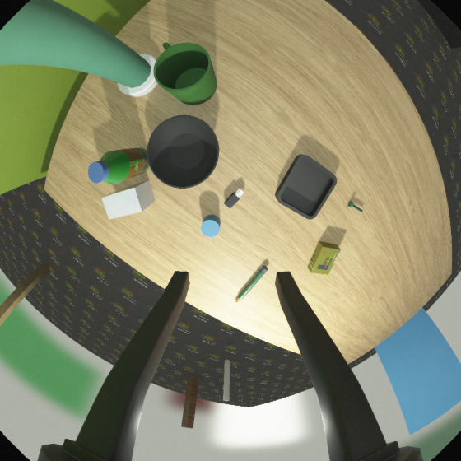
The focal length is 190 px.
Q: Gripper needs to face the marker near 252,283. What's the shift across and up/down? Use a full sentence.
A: To aim the arm at the marker near 252,283, jog it 47 mm right and 213 mm down.
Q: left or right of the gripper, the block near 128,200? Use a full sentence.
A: To line up with the block near 128,200, the gripper must shift left.
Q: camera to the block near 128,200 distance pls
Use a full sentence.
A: The camera is separated from the block near 128,200 by 296 mm.
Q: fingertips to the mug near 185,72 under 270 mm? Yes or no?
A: no
